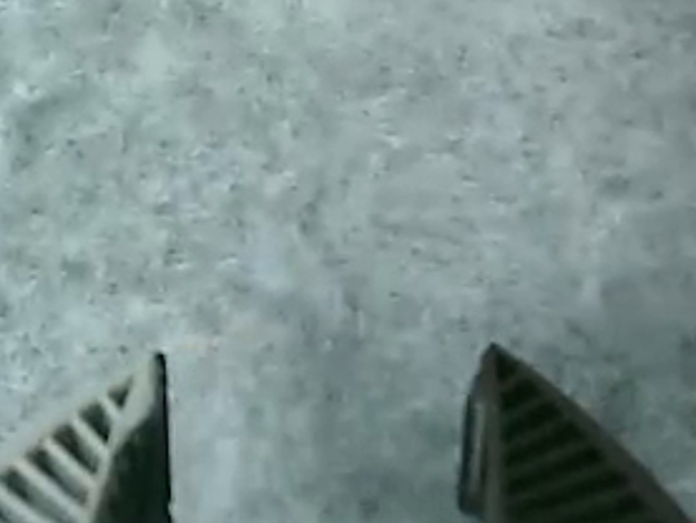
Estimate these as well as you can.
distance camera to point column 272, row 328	0.158 m.
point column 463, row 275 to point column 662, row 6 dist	0.048 m.
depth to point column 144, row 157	0.168 m.
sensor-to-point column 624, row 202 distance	0.156 m.
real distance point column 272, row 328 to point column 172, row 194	0.026 m.
